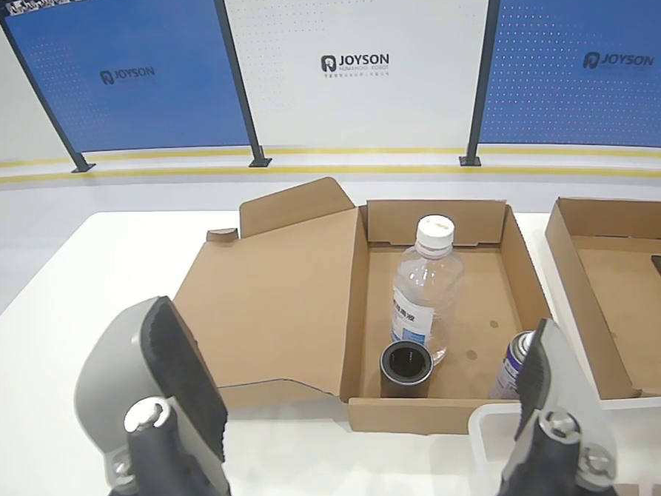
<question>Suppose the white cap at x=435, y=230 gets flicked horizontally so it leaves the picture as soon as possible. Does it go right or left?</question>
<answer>right</answer>
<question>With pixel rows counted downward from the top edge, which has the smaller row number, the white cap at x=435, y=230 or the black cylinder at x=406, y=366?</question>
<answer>the white cap</answer>
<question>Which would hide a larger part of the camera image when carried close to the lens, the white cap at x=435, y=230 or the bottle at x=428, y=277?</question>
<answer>the bottle</answer>
